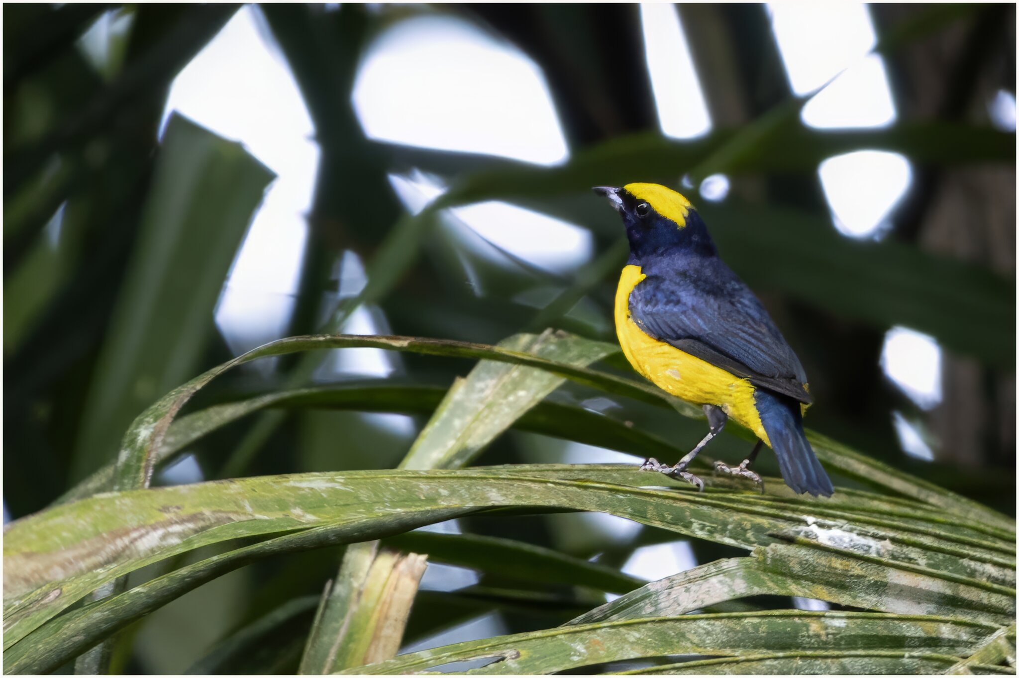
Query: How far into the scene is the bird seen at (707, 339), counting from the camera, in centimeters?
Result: ~31.2 cm
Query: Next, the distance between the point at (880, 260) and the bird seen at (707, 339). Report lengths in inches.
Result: ~5.3 in
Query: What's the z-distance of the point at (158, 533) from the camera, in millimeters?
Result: ~212 mm
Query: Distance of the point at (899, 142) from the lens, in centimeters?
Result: ~42.2 cm
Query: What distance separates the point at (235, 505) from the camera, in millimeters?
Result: ~217 mm
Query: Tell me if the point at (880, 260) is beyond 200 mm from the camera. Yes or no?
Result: yes
